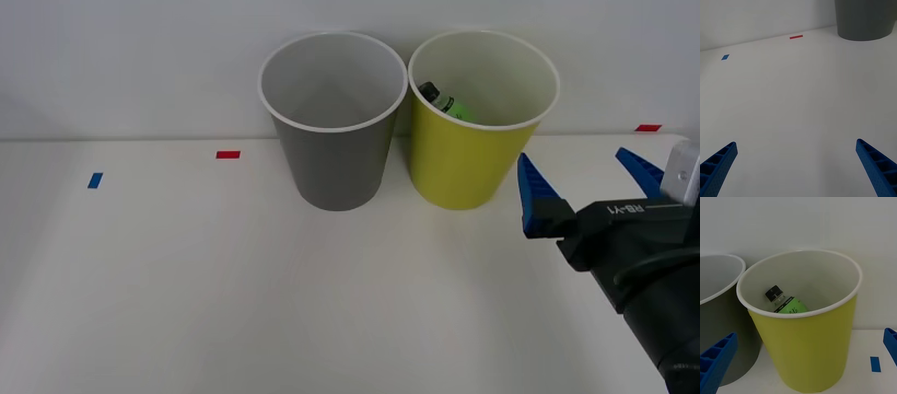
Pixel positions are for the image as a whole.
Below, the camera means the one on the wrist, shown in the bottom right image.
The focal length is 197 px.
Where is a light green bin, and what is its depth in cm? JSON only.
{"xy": [807, 319], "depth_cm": 25.1}
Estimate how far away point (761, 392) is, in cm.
38.5
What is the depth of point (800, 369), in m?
0.34
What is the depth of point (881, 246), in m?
0.39
